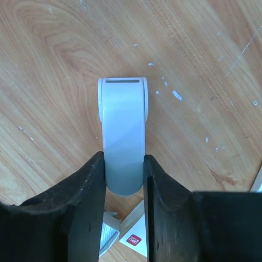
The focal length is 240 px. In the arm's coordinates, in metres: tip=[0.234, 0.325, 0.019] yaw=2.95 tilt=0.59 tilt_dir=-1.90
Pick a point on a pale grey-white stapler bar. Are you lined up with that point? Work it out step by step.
Pale grey-white stapler bar: pixel (123, 114)
Going straight down, the gripper lands at: (124, 157)
Gap right in the picture ≈ 0.000 m
Gap up in the picture ≈ 0.033 m
Picture right, in the arm's axes = (cos(yaw), sin(yaw)) = (cos(2.95), sin(2.95)) = (-0.982, 0.190)
Picture up, in the arm's axes = (-sin(yaw), cos(yaw)) = (-0.190, -0.982)
Move = gap right × picture right + gap up × picture up = 0.000 × (-0.982, 0.190) + 0.033 × (-0.190, -0.982) = (-0.006, -0.032) m
Goal = tip + move = (0.234, 0.325) + (-0.006, -0.032) = (0.228, 0.293) m
Length of the move = √((-0.006)² + (-0.032)²) = 0.033 m
Lined up (within 0.02 m)? 0.033 ≥ 0.02, so no
